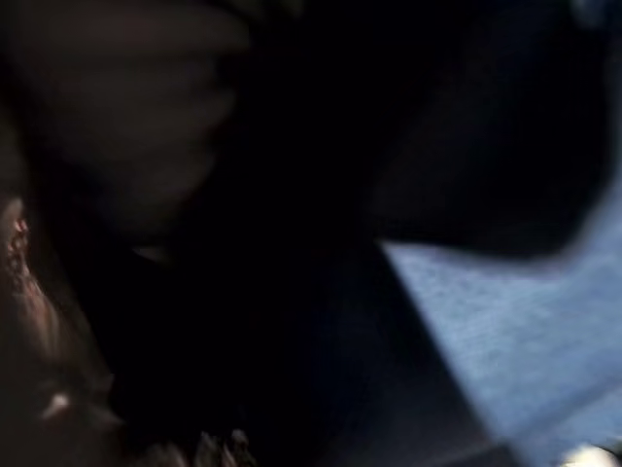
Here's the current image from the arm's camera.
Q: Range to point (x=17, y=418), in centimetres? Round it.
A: That's 10 cm.
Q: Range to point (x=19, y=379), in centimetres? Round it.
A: That's 10 cm.
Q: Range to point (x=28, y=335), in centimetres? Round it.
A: That's 10 cm.
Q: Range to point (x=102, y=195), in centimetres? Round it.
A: That's 11 cm.
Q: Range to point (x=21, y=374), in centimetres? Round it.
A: That's 10 cm.
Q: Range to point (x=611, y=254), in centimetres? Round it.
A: That's 7 cm.
